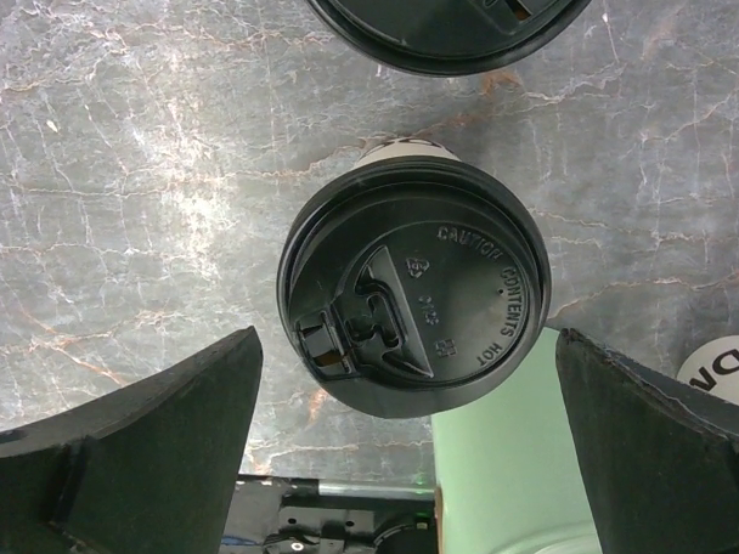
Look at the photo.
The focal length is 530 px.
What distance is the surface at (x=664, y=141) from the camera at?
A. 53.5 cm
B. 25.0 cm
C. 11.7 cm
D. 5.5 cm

B

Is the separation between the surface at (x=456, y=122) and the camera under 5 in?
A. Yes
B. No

B

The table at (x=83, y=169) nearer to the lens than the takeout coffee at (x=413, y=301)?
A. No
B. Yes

A

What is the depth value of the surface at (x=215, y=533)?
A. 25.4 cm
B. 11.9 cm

B

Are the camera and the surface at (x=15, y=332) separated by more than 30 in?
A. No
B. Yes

A

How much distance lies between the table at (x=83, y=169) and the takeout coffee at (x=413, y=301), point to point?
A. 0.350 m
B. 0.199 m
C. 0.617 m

B

